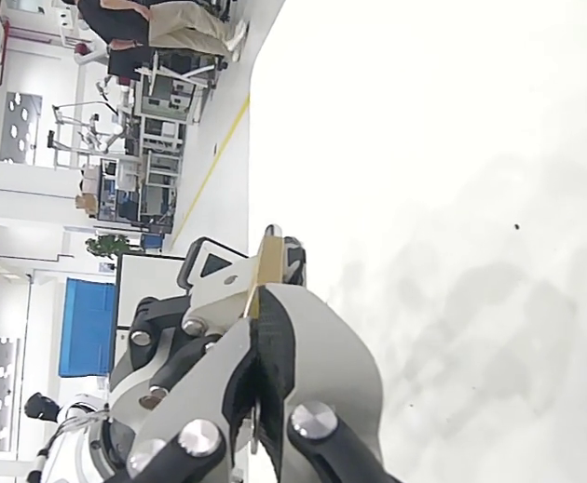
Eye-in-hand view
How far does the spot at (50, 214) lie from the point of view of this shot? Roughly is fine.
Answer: Its depth is about 467 cm.
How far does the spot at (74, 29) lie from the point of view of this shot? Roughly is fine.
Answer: Its depth is about 566 cm.
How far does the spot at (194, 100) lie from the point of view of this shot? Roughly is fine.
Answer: Its depth is about 521 cm.
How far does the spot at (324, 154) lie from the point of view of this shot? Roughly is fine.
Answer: Its depth is about 39 cm.
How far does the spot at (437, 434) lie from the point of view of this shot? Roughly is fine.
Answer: Its depth is about 23 cm.
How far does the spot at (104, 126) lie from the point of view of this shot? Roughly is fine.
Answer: Its depth is about 558 cm.
